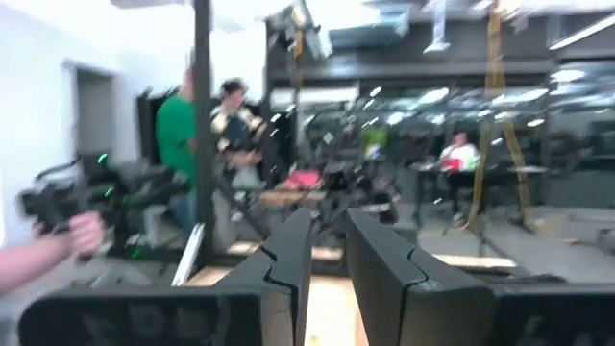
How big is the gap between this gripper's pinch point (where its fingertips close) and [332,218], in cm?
43.2

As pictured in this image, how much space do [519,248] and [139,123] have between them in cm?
411.2

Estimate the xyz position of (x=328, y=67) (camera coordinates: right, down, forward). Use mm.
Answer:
(264, -1277, 3774)

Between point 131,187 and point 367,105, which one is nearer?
point 131,187

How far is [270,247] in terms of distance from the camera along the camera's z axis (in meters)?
0.074

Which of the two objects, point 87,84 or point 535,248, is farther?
point 87,84

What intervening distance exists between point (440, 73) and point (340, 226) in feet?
12.284

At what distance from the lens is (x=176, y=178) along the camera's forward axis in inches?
36.77

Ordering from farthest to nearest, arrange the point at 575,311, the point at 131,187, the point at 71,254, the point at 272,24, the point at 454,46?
the point at 454,46, the point at 272,24, the point at 131,187, the point at 71,254, the point at 575,311

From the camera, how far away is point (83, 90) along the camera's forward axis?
3627mm

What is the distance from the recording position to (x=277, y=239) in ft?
0.258

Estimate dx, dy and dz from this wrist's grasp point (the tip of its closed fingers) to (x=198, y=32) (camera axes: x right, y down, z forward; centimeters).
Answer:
(-25.1, -33.3, 58.3)

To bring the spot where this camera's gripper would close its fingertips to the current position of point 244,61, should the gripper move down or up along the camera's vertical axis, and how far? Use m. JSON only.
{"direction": "up", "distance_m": 1.193}

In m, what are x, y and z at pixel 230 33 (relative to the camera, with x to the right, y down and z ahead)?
(-0.786, -1.448, 3.214)

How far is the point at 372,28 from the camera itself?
3.232 m

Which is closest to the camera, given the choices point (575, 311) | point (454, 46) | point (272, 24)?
point (575, 311)

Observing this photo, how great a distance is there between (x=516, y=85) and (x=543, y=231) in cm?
168.1

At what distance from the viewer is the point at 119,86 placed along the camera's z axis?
12.234 ft

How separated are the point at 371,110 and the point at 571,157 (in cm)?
242.9

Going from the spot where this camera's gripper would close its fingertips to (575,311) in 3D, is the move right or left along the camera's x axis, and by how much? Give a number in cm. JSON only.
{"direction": "right", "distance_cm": 2.0}

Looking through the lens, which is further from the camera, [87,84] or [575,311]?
[87,84]

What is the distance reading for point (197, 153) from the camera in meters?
0.730

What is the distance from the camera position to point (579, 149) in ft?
11.978

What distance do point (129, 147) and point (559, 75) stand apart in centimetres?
513.9

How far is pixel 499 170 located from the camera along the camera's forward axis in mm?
3563

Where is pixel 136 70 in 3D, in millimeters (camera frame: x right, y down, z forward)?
(-2036, -1237, 3733)

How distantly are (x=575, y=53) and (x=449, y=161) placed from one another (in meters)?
1.827
